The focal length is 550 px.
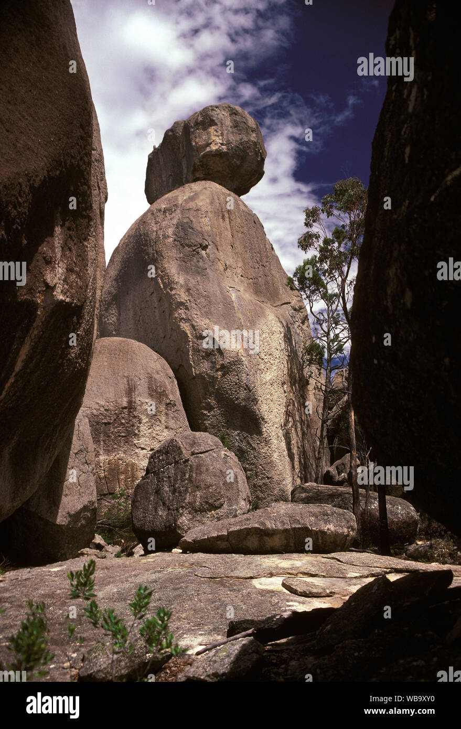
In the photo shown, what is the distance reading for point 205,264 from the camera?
580 inches

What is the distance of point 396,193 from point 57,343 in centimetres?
349

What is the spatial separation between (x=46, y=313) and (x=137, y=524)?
17.4 feet

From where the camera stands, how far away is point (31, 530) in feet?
24.1

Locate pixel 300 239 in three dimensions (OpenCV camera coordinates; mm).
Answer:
(2177, -3875, 17109)

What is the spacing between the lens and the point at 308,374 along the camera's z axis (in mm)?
17109

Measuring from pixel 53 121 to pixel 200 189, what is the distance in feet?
40.7

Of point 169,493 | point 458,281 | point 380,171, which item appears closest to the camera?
point 458,281

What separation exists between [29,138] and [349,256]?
487 inches

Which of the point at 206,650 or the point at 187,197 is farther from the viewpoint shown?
the point at 187,197

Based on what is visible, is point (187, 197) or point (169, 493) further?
point (187, 197)

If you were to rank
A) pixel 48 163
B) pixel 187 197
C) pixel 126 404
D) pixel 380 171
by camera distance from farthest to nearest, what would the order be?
1. pixel 187 197
2. pixel 126 404
3. pixel 48 163
4. pixel 380 171

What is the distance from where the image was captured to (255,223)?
17.8 m

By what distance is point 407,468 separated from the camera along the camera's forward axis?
3.29 meters

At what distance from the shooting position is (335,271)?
52.2 feet

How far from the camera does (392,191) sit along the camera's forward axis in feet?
9.64

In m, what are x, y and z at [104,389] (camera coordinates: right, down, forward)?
(-2.66, 0.53, 11.60)

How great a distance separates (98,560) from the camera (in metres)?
7.39

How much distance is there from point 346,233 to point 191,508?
998 centimetres

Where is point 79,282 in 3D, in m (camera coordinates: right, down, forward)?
(-1.43, -0.78, 5.24)

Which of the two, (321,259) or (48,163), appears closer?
(48,163)

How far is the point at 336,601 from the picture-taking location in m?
4.77

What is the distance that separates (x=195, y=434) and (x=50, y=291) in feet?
17.7
